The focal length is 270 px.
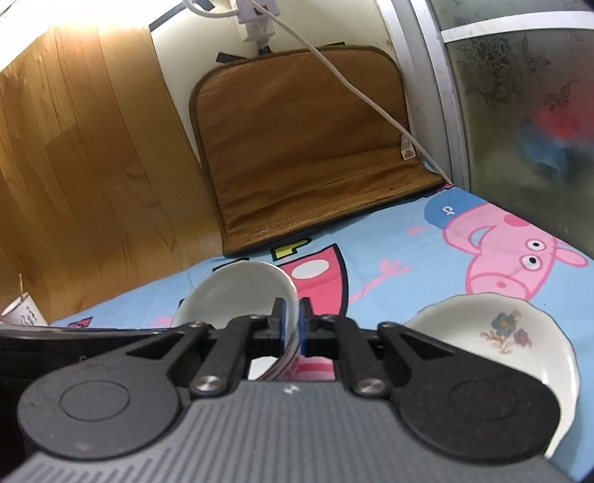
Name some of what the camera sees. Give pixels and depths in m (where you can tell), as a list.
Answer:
- stacked floral saucers (494, 334): 0.120 m
- white cable (387, 116)
- wood panel (85, 167): 0.378 m
- mug (22, 310)

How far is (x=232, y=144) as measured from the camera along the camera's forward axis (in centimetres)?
40.8

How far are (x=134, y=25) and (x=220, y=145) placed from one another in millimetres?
276

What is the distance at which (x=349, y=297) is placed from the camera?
0.756ft

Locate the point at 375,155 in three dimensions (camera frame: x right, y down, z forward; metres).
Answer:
(0.154, -0.147, 0.459)

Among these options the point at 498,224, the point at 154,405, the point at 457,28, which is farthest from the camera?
the point at 457,28

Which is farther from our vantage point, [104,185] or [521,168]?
[104,185]

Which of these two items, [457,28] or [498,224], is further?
[457,28]

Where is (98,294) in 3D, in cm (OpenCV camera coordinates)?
(-36.1, 10.6, 42.9)

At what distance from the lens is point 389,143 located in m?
0.459

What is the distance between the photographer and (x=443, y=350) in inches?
2.62

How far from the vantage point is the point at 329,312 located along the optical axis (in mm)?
222

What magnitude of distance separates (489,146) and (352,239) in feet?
1.054

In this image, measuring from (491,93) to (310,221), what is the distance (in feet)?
1.188

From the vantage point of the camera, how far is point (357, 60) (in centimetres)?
39.0

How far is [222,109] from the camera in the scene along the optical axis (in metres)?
0.383

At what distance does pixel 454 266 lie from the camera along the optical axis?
212mm

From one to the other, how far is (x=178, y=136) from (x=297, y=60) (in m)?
0.228
